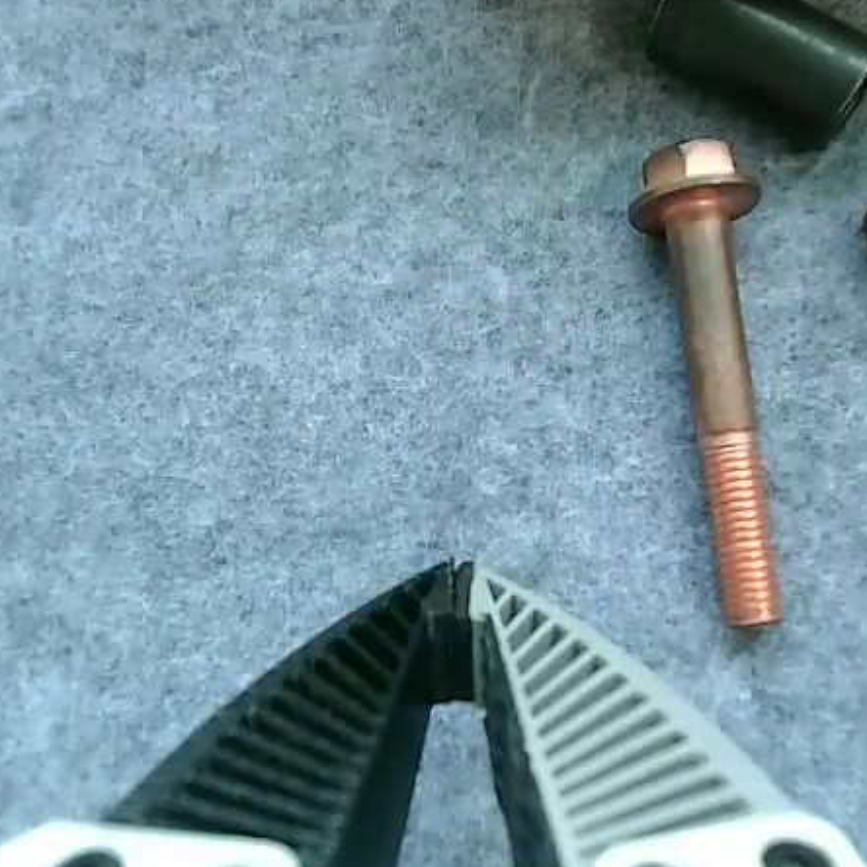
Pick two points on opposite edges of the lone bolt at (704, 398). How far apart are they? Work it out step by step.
Physical size ≈ 6.1 cm
Edges: (690, 141), (713, 545)
Apparent size = √((713 − 690)² + (545 − 141)²) = 405 px
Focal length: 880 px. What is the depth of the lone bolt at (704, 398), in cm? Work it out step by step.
Distance = focal length × physical size ÷ apparent size = 880 × 6.1 ÷ 405 = 13.3 cm
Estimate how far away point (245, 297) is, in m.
0.15
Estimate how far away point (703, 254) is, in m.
0.13
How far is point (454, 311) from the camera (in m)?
0.15
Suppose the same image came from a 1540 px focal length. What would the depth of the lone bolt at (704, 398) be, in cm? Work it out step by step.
Distance = focal length × physical size ÷ apparent size = 1540 × 6.1 ÷ 405 = 23.2 cm
